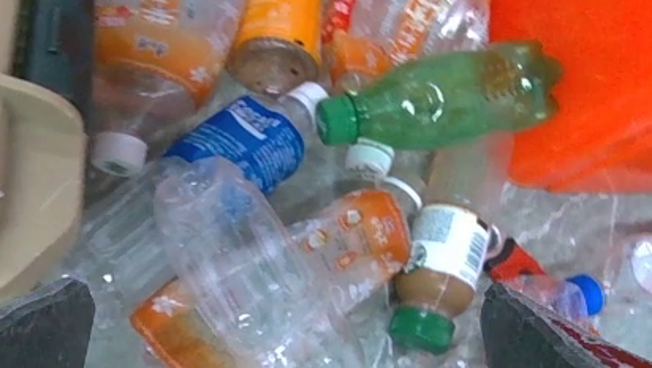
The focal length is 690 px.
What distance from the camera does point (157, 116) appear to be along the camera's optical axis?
0.418 meters

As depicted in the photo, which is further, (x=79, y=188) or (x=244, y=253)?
(x=244, y=253)

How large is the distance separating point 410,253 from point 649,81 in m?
0.173

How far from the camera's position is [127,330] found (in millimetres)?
403

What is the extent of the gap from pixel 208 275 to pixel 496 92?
0.697 feet

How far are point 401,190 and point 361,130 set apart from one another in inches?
2.00

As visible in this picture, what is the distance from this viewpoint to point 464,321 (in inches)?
18.42

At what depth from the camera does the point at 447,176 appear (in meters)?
0.472

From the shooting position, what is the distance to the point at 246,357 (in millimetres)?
378

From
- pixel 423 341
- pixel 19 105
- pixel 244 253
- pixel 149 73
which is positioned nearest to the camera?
pixel 19 105

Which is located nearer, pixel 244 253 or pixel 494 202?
pixel 244 253

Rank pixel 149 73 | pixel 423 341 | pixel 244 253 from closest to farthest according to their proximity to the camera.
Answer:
pixel 244 253 → pixel 149 73 → pixel 423 341

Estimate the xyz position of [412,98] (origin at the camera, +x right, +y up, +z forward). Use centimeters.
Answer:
(5.2, 5.1, 41.9)

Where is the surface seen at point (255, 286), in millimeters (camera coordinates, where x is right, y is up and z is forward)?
(-40, -58, 385)

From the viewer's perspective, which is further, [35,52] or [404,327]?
[404,327]

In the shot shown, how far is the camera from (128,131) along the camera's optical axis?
0.410 metres

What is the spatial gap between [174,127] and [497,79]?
20.5cm

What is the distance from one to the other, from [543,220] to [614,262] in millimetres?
60

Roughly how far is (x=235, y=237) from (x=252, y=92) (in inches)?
6.99

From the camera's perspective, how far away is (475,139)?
48.1 cm

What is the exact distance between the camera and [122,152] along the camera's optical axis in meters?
0.400

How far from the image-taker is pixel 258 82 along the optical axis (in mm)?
480

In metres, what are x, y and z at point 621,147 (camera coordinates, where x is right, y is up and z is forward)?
(0.197, 0.024, 0.461)
